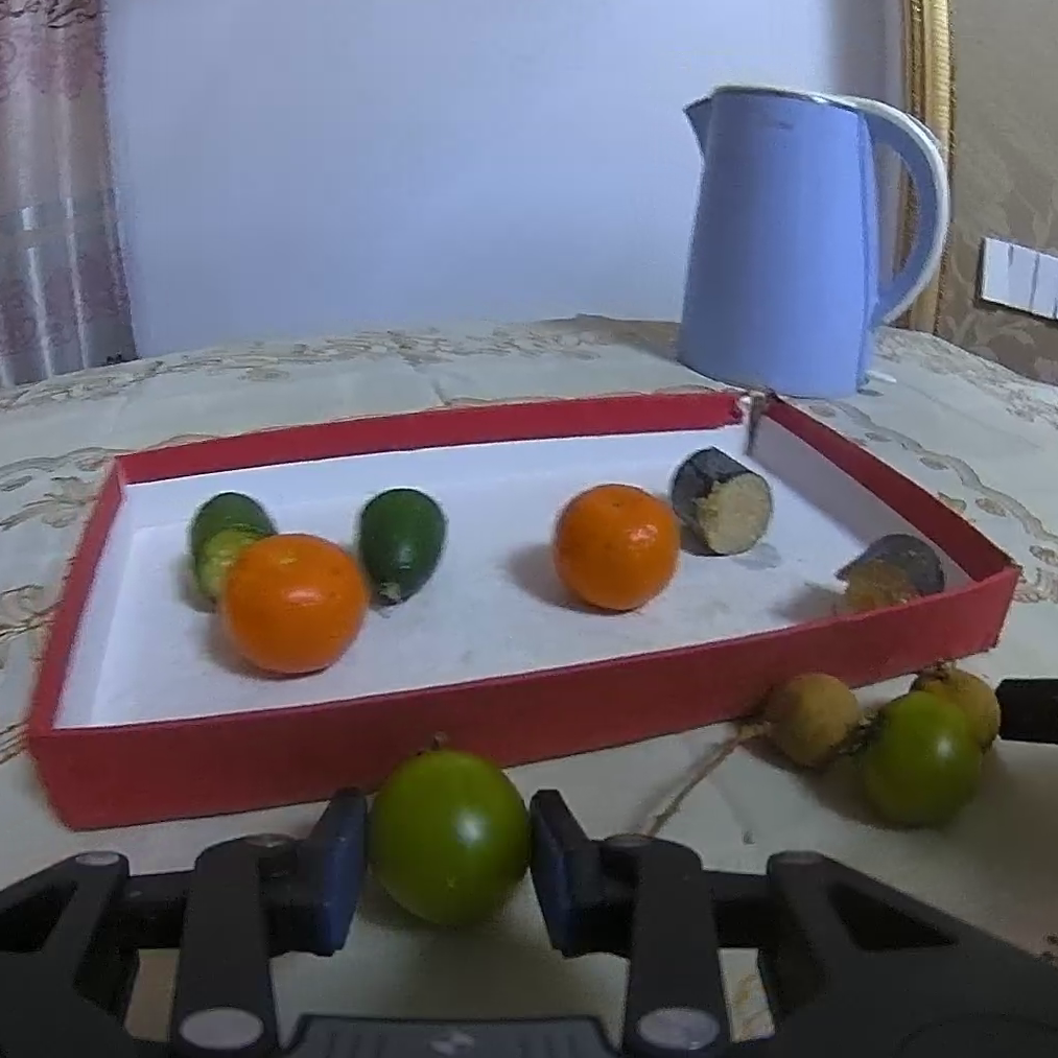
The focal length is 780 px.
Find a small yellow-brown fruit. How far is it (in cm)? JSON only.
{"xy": [970, 692], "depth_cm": 18.5}
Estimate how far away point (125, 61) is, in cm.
96.1
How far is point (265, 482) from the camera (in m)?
0.328
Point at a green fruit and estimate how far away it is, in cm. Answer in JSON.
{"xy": [448, 820], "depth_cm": 13.5}
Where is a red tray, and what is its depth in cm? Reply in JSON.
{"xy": [239, 749], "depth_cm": 17.2}
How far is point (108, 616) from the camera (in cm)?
25.5
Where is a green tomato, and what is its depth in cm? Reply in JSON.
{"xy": [923, 758], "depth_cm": 16.5}
